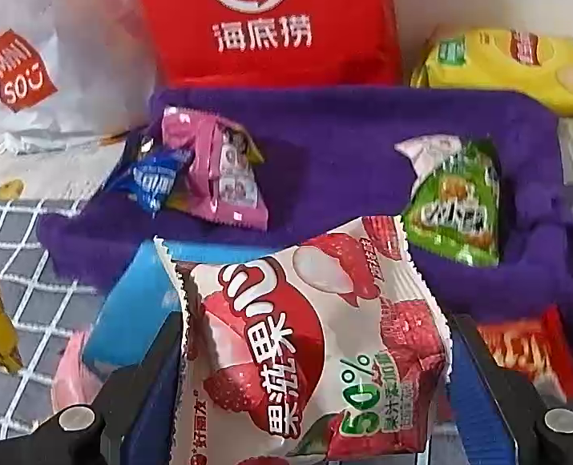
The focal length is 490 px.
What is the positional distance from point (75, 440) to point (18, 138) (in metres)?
0.56

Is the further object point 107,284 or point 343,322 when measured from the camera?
point 107,284

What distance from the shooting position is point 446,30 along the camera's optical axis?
455 millimetres

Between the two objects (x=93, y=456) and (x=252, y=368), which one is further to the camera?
(x=252, y=368)

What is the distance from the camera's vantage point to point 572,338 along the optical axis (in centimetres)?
23.1

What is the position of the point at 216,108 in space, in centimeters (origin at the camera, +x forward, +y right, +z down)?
(45.8, -6.7, -11.7)

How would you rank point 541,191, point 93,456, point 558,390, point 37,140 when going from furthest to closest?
1. point 37,140
2. point 541,191
3. point 558,390
4. point 93,456

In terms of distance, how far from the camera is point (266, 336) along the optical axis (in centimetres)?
10.3

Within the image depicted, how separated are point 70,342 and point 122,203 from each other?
0.12 m

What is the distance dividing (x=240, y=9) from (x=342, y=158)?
0.535 feet

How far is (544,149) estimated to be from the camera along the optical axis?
324 millimetres

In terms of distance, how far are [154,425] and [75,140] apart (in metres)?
0.51

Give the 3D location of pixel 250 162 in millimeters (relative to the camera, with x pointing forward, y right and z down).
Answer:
(365, -27, -52)

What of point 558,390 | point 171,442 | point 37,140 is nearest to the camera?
point 171,442

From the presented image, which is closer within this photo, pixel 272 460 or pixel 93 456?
pixel 93 456

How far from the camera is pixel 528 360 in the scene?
219mm

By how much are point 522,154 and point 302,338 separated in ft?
0.96

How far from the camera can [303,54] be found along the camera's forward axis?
0.42 m

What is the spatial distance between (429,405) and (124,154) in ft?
1.00

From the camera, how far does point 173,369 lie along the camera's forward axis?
0.314 feet

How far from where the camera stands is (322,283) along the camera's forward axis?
11.1 cm

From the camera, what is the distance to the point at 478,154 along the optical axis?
0.28 meters

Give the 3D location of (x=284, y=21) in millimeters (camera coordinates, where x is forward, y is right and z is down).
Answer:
(403, -3, -183)
